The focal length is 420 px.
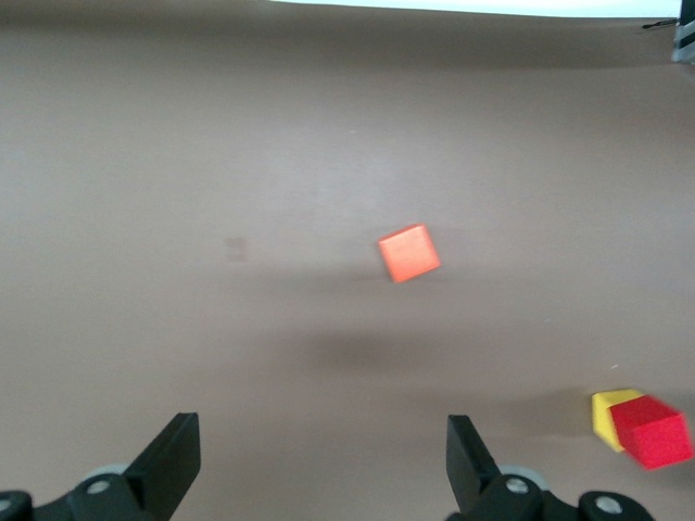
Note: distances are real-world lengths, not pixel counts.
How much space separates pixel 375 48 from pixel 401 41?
0.03 metres

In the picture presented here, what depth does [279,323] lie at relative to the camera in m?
0.51

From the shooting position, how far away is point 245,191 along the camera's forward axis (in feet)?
1.60

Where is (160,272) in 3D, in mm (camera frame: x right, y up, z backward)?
(-228, -9, -501)

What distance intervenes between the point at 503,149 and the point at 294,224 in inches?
10.03

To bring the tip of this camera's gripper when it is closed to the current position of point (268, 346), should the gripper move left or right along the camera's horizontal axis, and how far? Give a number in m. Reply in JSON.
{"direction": "left", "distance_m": 0.089}

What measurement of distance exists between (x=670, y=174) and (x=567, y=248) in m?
0.14

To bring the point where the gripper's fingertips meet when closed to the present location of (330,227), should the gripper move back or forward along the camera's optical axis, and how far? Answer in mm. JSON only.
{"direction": "forward", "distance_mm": 328}

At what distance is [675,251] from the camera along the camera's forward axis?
0.49 metres

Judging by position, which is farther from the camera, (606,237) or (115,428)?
(115,428)

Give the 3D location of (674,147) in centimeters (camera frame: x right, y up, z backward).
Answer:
(37.0, 13.5, -47.6)

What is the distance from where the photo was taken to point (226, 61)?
18.68 inches

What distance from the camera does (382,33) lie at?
0.47m

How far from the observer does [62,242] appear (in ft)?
1.64

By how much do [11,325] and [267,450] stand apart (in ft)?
1.15

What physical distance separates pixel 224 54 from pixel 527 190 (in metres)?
0.38

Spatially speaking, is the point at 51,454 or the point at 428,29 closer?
the point at 428,29

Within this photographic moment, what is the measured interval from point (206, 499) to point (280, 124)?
0.47m

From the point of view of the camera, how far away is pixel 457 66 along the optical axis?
1.547 feet

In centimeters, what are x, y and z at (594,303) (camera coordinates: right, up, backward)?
(29.0, -4.5, -49.7)

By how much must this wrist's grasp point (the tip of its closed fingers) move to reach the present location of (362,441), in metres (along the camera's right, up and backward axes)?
(0.024, -0.156, -0.355)

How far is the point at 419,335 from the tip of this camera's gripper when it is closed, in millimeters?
353

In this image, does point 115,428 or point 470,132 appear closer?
point 470,132

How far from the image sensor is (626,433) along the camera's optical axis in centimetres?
44.1

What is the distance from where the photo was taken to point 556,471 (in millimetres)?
520
